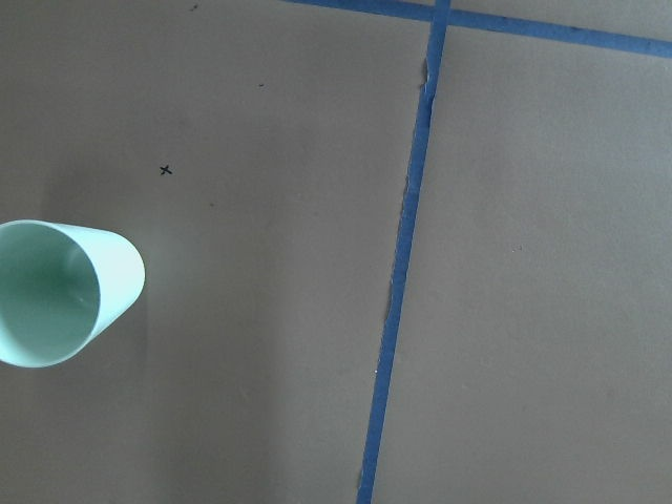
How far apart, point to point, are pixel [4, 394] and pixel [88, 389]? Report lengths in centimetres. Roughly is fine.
6 centimetres
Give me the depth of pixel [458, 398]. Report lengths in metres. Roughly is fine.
Estimated at 0.34 metres.
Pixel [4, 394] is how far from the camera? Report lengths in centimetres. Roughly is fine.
It's about 33 centimetres away.
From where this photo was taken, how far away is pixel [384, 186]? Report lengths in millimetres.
Somewhere near 323 millimetres.
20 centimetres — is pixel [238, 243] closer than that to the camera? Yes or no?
No.
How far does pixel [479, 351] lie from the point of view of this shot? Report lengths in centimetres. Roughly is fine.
Estimated at 33 centimetres.
